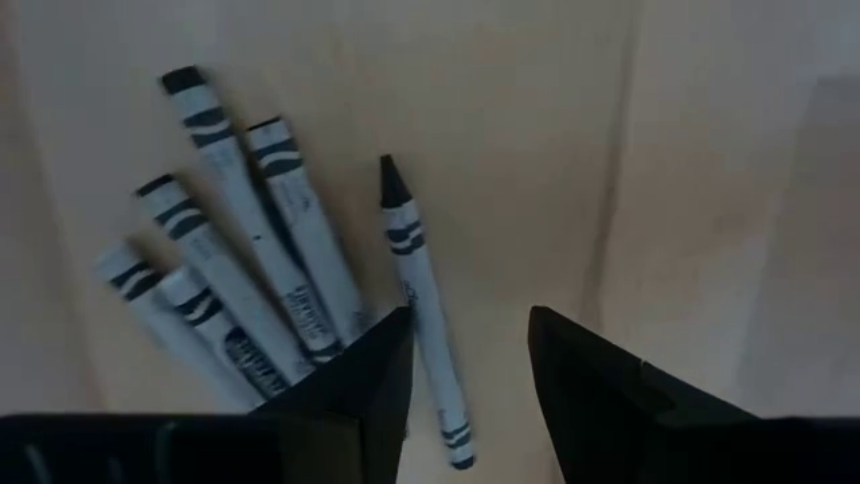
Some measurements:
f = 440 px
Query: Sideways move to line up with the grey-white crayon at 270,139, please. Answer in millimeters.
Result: Left 46 millimeters.
